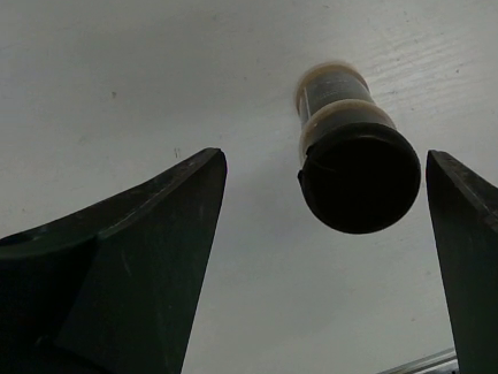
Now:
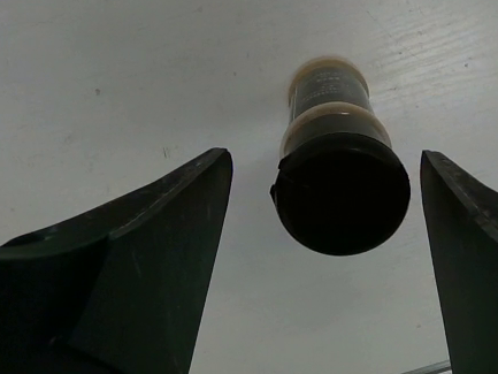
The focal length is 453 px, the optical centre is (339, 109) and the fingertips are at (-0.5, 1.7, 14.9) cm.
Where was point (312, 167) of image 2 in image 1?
[337, 153]
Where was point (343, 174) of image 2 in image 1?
[364, 159]
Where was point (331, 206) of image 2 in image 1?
[353, 188]
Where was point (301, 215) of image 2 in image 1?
[328, 197]
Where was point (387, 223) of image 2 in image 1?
[400, 205]
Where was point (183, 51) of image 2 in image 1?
[197, 56]
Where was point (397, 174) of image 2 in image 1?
[412, 159]
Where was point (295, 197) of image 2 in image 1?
[322, 180]
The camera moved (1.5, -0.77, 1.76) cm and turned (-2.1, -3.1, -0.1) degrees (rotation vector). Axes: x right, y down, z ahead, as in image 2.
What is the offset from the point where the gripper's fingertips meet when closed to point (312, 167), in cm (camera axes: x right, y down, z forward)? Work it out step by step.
In image 1: (337, 153)
Lens distortion: small
With the camera's turn undone = (337, 153) rotated by (2.1, 3.1, 0.1) degrees = (361, 136)
Disparity in x = 361 - 312 = 49 px
Pixels from centre = 361 - 339 = 22 px
Depth = (focal length × move right - pixels from centre × move ahead) / disparity = (453 × 1.5 - 22 × 1.76) / 49 = (679.5 - 38.72) / 49 = 640.78 / 49 = 13.1 cm
Right of the camera = (x - centre x) × depth / focal length = (312 - 339) × 13.1 / 453 = -0.8 cm
Down from the camera = (y - centre y) × depth / focal length = (167 - 109) × 13.1 / 453 = 1.7 cm
From the fingertips = (right, down, depth) - fingertips = (-0.8, 1.7, 13.1) - (-0.5, 1.7, 14.9) = (-0.3, 0.0, -1.8) cm
Between the fingers? maybe
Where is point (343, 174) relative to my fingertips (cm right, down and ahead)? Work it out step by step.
In image 1: (364, 159)
Lens distortion: small
With the camera's turn undone = (364, 159) rotated by (2.1, 3.1, 0.1) degrees = (388, 143)
Disparity in x = 388 - 343 = 45 px
Pixels from centre = 388 - 339 = 49 px
Depth = (focal length × move right - pixels from centre × move ahead) / disparity = (453 × 1.5 - 49 × 1.76) / 45 = (679.5 - 86.24) / 45 = 593.26 / 45 = 13.2 cm
Right of the camera = (x - centre x) × depth / focal length = (343 - 339) × 13.2 / 453 = 0.1 cm
Down from the camera = (y - centre y) × depth / focal length = (174 - 109) × 13.2 / 453 = 1.9 cm
From the fingertips = (right, down, depth) - fingertips = (0.1, 1.9, 13.2) - (-0.5, 1.7, 14.9) = (0.6, 0.2, -1.7) cm
Between the fingers? maybe
